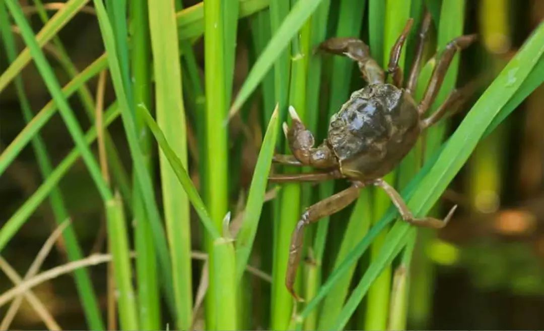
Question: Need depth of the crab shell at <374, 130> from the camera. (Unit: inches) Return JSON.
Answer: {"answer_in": 11.8}

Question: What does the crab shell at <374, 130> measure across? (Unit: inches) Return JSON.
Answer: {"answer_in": 1.3}

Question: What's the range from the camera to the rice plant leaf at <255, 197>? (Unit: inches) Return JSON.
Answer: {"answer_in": 10.7}

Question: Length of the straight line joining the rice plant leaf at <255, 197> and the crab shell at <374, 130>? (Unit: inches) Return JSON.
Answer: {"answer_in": 2.1}

